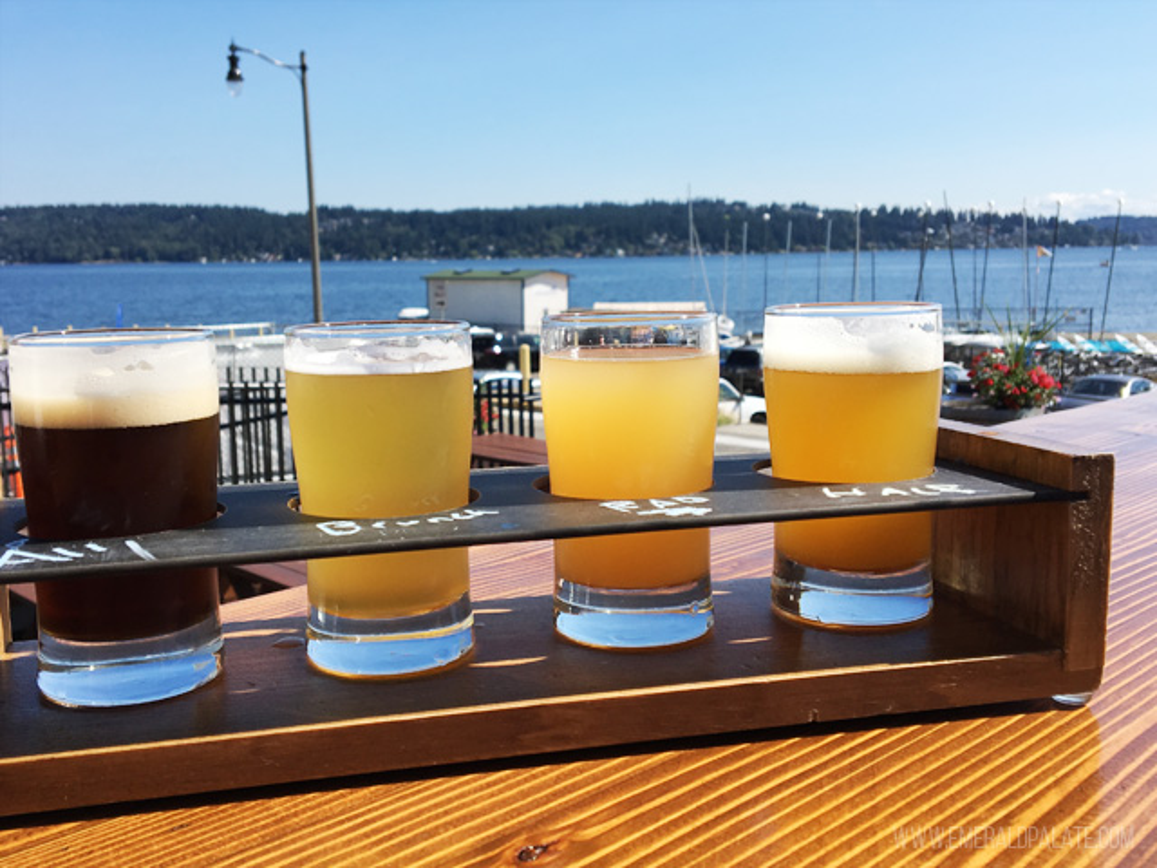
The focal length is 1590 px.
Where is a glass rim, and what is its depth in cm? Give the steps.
Location: (111, 337)
Edges: (9, 340), (212, 333)
Apparent size = sqrt((212 - 9)^2 + (340 - 333)^2) = 203 px
Real size: about 5.5 cm
Distance = focal length * real size / apparent size = 1590 * 5.5 / 203 = 43.1 cm
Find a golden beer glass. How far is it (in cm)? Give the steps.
Location: (384, 472)
Edges: (376, 324), (391, 675)
Apparent size = sqrt((391 - 376)^2 + (675 - 324)^2) = 351 px
Real size: about 9.7 cm
Distance = focal length * real size / apparent size = 1590 * 9.7 / 351 = 43.9 cm
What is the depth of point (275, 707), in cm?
42.5
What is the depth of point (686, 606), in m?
0.468
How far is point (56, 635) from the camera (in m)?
0.429
